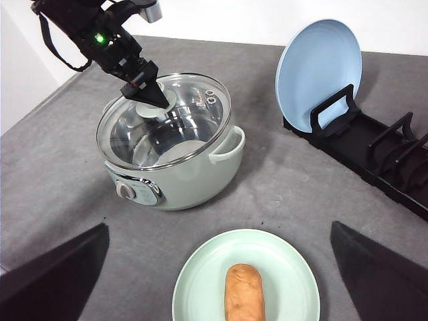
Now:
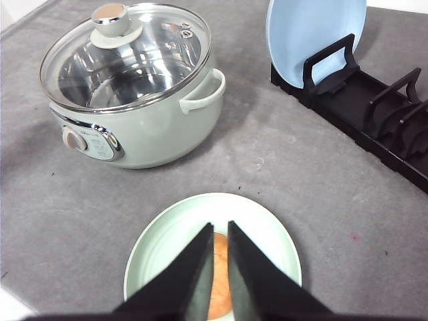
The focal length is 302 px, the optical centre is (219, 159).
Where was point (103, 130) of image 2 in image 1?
[149, 182]
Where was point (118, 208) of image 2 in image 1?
[160, 245]
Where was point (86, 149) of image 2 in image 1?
[135, 197]
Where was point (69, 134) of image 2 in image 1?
[122, 187]
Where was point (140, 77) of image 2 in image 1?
[172, 131]
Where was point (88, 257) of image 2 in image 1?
[139, 289]
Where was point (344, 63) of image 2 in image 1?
[347, 107]
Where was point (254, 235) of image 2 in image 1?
[277, 265]
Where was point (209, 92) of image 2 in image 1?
[232, 145]
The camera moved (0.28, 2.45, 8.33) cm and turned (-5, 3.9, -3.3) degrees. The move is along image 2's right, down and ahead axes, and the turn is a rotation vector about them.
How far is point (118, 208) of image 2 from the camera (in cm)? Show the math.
Match in image 1: (160, 245)
Lens distortion: small
Corrected for the turn = (160, 245) rotated by (5, -3.9, 3.3) degrees = (136, 214)
Disparity in x = 136 - 118 = 18 px
Pixels from centre = 136 - 219 = -83 px
Depth = (focal length * move right - pixels from centre * move ahead) / disparity = (302 * 0.28 - (-83) * 8.33) / 18 = (84.56 - (-691.39)) / 18 = 775.95 / 18 = 43.1 cm
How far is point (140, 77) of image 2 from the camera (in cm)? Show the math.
Match in image 1: (172, 131)
Lens distortion: small
Corrected for the turn = (172, 131) rotated by (5, -3.9, 3.3) degrees = (152, 100)
Disparity in y = 100 - 77 = 23 px
Pixels from centre = 100 - 159 = -59 px
Depth = (focal length * move down - pixels from centre * move ahead) / disparity = (302 * 2.45 - (-59) * 8.33) / 23 = (739.9 - (-491.47)) / 23 = 1231.37 / 23 = 53.5 cm
